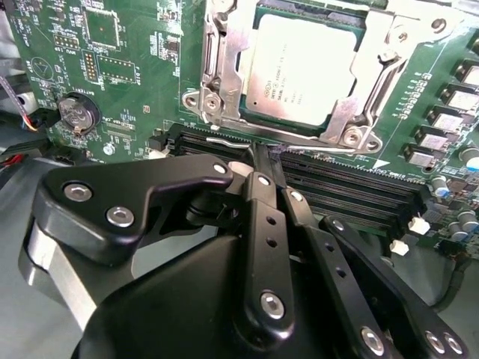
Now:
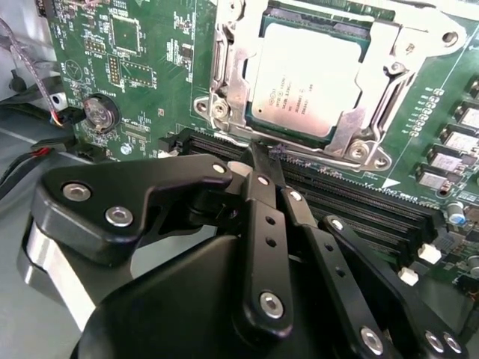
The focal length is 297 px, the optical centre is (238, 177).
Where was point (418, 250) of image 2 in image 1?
[408, 224]
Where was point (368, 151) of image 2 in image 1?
[361, 136]
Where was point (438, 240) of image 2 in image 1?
[427, 213]
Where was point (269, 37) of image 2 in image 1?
[263, 28]
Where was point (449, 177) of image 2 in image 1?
[434, 154]
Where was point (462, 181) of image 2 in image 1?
[445, 157]
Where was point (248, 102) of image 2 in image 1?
[242, 94]
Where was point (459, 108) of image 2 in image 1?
[445, 90]
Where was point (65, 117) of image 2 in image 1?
[39, 121]
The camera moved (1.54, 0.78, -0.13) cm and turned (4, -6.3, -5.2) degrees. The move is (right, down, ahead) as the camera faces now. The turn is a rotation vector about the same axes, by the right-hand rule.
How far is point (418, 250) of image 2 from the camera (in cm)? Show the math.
Same point in image 1: (408, 224)
Lens distortion: small
With the camera's turn undone = (408, 224) rotated by (-4, 6.3, 5.2) degrees = (451, 268)
Shift in x = 451 - 418 = 33 px
Pixels from centre = 451 - 238 = 213 px
Depth = (focal length · move right - pixels from centre · move ahead) / shift = (297 · 1.54 - 213 · (-0.13)) / 33 = (457.38 - (-27.69)) / 33 = 485.07 / 33 = 14.7 cm
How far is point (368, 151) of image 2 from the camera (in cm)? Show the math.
Same point in image 1: (361, 136)
Lens distortion: small
With the camera's turn undone = (361, 136) rotated by (-4, 6.3, 5.2) degrees = (403, 169)
Shift in x = 403 - 368 = 35 px
Pixels from centre = 403 - 238 = 165 px
Depth = (focal length · move right - pixels from centre · move ahead) / shift = (297 · 1.54 - 165 · (-0.13)) / 35 = (457.38 - (-21.45)) / 35 = 478.83 / 35 = 13.7 cm
